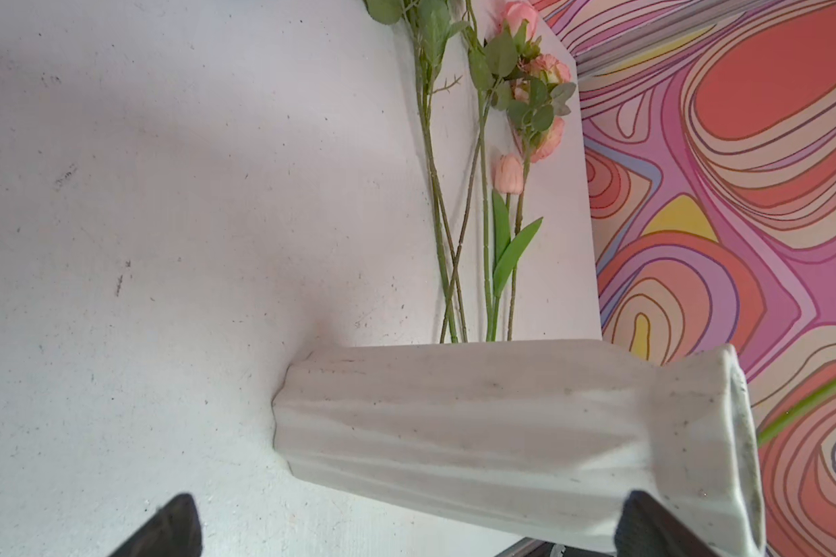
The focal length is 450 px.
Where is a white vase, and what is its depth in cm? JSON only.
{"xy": [511, 437], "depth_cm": 17.7}
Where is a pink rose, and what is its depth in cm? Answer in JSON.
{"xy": [507, 176], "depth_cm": 53.2}
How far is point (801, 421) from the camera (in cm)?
61.8
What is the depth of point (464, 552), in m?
0.405
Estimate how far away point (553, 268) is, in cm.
64.1
